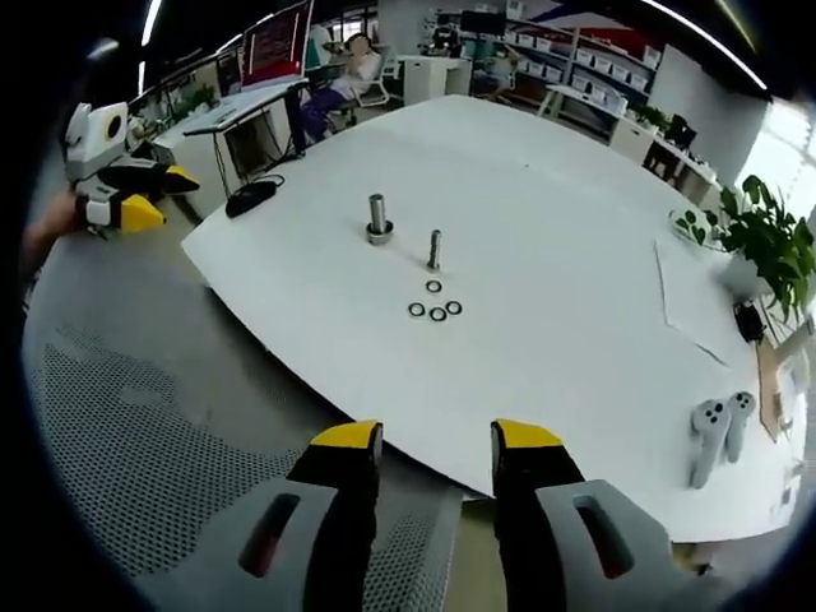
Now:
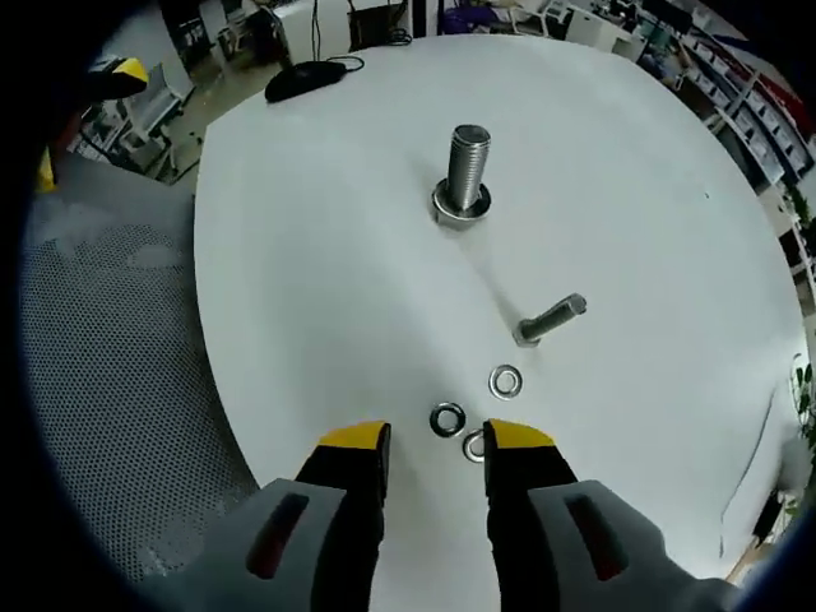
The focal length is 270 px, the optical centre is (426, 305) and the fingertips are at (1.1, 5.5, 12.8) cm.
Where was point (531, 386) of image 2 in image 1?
[446, 285]
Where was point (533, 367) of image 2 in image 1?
[443, 278]
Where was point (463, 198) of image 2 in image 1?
[380, 227]
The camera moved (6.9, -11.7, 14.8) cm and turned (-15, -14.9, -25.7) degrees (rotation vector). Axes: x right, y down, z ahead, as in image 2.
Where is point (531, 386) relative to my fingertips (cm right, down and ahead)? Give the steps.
In image 1: (446, 285)
Lens distortion: small
Without the rotation = (446, 285) rotated by (15, 14.9, 25.7) degrees = (545, 238)
Disparity in y = 238 − 386 = -148 px
Pixels from centre = 238 − 305 = -67 px
Depth = (focal length × move down − pixels from centre × move ahead) / disparity = (270 × (-11.7) − (-67) × 14.8) / (-148) = (-3159 − (-991.6)) / (-148) = -2167.4 / (-148) = 14.6 cm
Right of the camera ≈ 6.2 cm
Down from the camera ≈ 4.9 cm
Offset = (right, down, depth) − fingertips = (6.2, 4.9, 14.6) − (1.1, 5.5, 12.8) = (5.1, -0.6, 1.8) cm
Would closing now pinch that exact spot? no
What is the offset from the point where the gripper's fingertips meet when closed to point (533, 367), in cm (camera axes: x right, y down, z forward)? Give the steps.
In image 1: (443, 278)
Lens distortion: small
Without the rotation = (443, 278) rotated by (15, 14.9, 25.7) degrees = (546, 230)
Disparity in y = 230 − 367 = -137 px
Pixels from centre = 230 − 305 = -75 px
Depth = (focal length × move down − pixels from centre × move ahead) / disparity = (270 × (-11.7) − (-75) × 14.8) / (-137) = (-3159 − (-1110)) / (-137) = -2049 / (-137) = 15.0 cm
Right of the camera ≈ 6.4 cm
Down from the camera ≈ 3.8 cm
Offset = (right, down, depth) − fingertips = (6.4, 3.8, 15.0) − (1.1, 5.5, 12.8) = (5.3, -1.7, 2.2) cm
Would closing now pinch that exact spot? no
